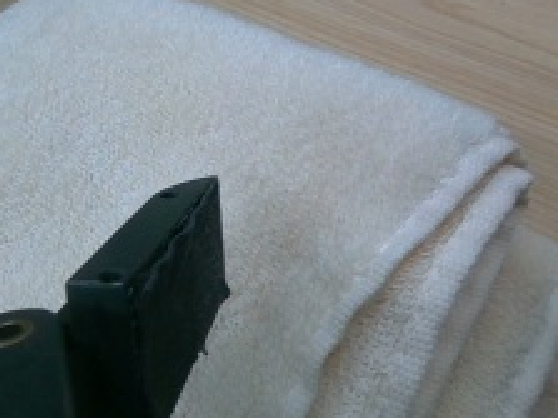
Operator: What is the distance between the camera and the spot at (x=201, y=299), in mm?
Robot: 85 millimetres
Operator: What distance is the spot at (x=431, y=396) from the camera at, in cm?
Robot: 10.1 centimetres
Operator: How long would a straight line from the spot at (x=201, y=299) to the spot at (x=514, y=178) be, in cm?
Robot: 6.2 centimetres
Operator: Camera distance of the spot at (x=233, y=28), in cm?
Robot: 13.3 centimetres
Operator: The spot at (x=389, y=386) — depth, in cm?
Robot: 9.4 centimetres
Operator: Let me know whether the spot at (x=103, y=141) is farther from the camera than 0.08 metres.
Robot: yes
